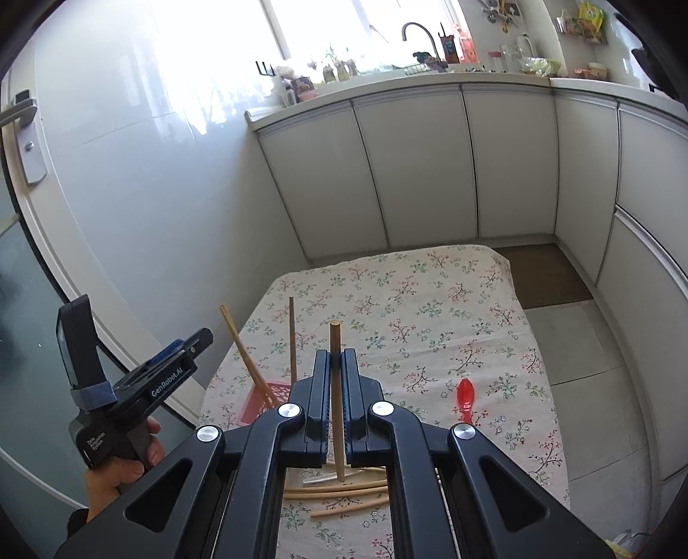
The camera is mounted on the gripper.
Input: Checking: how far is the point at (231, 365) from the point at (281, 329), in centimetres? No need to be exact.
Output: ~14 cm
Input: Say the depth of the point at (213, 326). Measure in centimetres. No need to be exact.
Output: ~68 cm
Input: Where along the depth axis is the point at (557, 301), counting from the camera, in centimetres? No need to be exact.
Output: ~73 cm
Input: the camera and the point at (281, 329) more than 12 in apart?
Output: yes
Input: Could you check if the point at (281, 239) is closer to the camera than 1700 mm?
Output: yes
